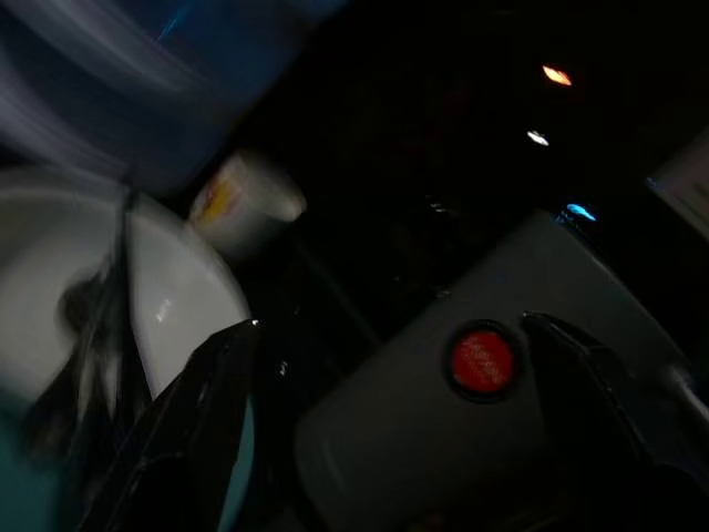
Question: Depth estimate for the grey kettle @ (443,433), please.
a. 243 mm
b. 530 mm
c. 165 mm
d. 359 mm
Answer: a.

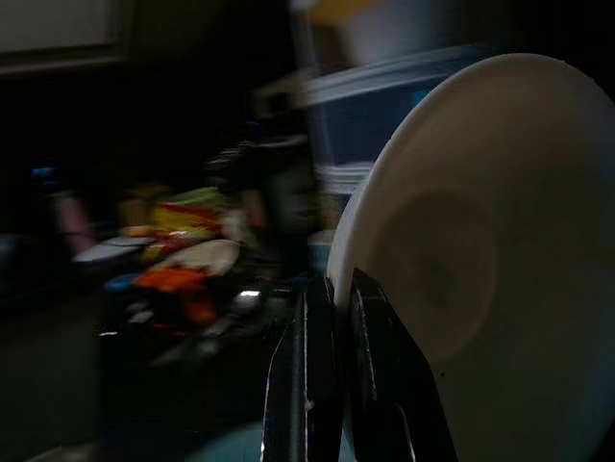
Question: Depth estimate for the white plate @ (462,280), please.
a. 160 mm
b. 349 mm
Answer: a.

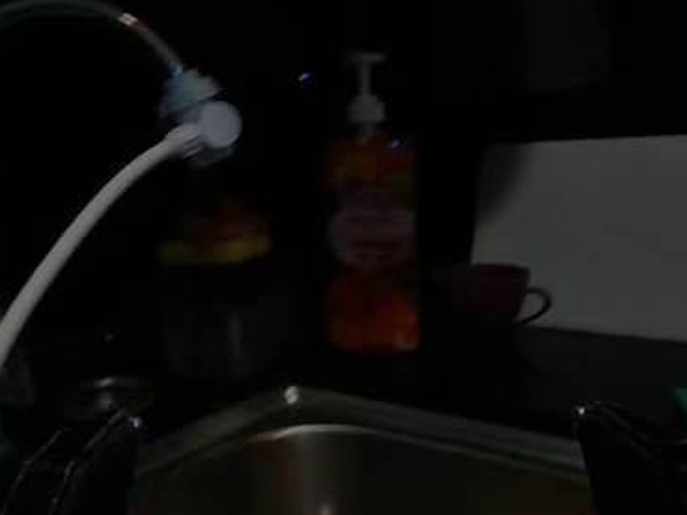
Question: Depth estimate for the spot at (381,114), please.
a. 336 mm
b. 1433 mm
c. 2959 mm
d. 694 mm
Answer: d.

